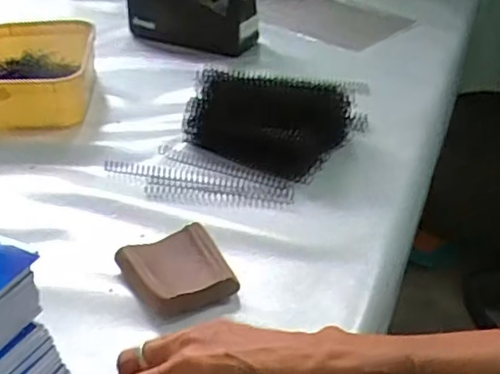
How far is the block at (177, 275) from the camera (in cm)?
52.3
